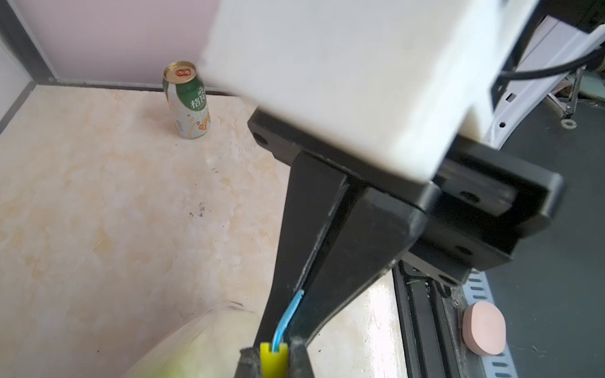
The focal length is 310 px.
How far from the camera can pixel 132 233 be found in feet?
1.432

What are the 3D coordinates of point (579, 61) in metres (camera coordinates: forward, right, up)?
(0.322, 0.259, 0.112)

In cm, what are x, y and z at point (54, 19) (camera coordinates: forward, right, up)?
(55.5, -49.7, 31.6)

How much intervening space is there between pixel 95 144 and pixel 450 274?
23.47 inches

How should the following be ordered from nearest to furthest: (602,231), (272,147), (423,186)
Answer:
(423,186) → (272,147) → (602,231)

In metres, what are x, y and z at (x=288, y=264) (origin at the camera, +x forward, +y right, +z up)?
(0.107, -0.006, -0.025)

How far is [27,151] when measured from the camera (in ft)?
1.624

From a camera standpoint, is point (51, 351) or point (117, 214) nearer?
point (51, 351)

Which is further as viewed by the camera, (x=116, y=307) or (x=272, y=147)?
(x=116, y=307)

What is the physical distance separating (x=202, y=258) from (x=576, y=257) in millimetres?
544

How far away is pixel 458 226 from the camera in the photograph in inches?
4.56

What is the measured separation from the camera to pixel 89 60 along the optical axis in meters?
0.621

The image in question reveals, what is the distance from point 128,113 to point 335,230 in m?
0.601

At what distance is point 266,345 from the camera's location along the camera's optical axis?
9.4 centimetres

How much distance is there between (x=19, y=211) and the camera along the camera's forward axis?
433mm

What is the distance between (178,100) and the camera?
47.5 centimetres

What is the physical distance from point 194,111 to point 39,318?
353mm

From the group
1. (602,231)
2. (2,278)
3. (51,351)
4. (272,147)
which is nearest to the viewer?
(272,147)

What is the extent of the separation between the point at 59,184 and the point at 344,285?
1.834 feet

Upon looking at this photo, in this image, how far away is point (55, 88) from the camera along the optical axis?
585mm

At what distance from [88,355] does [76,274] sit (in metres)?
0.109

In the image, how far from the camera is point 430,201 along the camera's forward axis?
9.9 centimetres

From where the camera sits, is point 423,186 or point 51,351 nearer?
point 423,186
